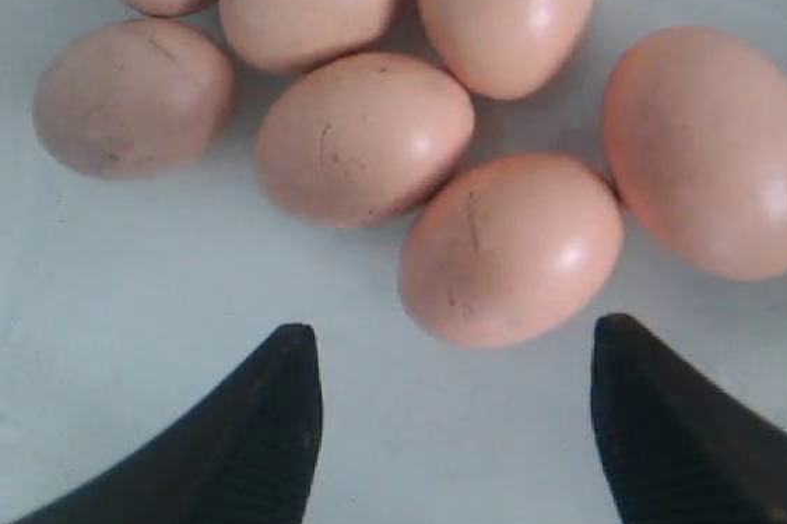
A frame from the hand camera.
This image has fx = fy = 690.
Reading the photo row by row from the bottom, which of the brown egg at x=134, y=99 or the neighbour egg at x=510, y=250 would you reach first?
the neighbour egg
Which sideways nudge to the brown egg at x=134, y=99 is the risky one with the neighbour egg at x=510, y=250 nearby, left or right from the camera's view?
right
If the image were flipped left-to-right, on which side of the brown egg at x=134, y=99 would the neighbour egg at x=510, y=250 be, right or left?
left
